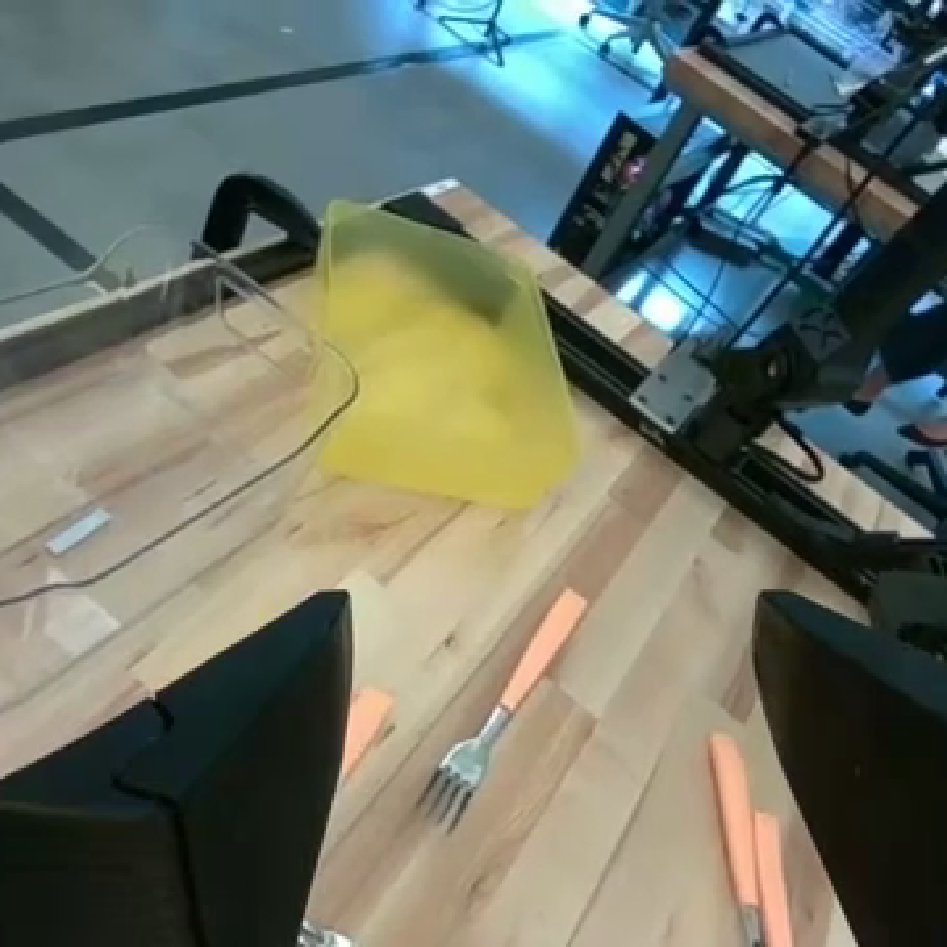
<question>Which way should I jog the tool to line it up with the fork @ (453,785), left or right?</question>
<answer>left</answer>
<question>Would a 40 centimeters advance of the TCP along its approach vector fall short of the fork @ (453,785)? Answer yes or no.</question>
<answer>No</answer>
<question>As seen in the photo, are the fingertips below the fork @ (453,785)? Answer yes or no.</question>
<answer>No</answer>
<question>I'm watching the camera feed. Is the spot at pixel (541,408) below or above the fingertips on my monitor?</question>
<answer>Above</answer>
